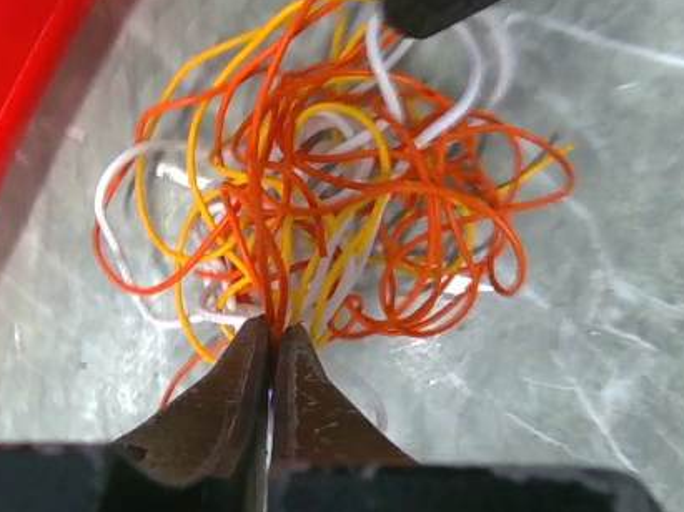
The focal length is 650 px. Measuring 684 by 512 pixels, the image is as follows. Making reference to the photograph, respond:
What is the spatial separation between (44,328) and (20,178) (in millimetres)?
49

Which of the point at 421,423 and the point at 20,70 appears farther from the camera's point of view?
the point at 421,423

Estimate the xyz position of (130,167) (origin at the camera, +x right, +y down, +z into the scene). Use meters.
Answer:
(-0.065, -0.027, 0.197)

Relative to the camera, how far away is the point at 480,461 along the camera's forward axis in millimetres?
220

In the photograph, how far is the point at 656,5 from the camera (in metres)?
0.191

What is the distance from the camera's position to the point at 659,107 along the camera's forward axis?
0.197 m

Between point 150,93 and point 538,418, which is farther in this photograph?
point 538,418

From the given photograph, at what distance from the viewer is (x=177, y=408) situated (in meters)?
0.093

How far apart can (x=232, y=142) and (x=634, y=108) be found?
0.393ft

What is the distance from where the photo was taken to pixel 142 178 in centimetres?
19.7

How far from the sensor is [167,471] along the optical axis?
0.068 metres

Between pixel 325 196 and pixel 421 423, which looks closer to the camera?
pixel 325 196

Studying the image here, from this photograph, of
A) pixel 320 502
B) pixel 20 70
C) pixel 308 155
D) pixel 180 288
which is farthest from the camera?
pixel 180 288

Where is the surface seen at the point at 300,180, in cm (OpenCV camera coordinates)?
(-1.1, -2.0, 17.6)

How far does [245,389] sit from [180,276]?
94 mm

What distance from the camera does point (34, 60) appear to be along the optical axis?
0.517 ft

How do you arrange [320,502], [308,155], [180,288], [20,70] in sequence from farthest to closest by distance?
1. [180,288]
2. [308,155]
3. [20,70]
4. [320,502]

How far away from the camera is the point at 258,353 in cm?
11.9

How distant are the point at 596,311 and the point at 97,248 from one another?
159 millimetres

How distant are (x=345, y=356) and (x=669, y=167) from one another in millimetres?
115

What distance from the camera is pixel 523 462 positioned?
220 mm

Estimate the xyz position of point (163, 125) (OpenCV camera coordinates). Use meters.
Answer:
(-0.054, -0.040, 0.195)
